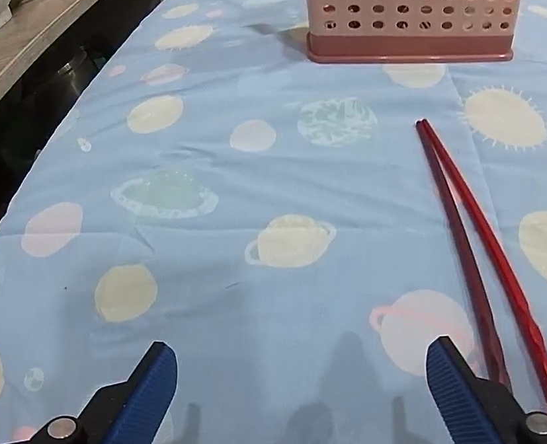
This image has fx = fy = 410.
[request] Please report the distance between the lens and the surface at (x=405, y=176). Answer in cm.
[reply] 22.3 cm.
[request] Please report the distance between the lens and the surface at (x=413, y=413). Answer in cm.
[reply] 14.3 cm.
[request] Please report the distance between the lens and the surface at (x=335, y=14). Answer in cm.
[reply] 28.5 cm.
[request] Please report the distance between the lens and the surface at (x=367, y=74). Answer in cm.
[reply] 29.2 cm.
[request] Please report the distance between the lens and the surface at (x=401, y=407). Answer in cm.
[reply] 14.6 cm.
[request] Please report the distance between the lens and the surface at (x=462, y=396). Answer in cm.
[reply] 8.6 cm.
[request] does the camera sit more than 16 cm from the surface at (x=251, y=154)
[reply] Yes.
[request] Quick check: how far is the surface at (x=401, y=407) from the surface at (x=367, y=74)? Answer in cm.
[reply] 24.0 cm.
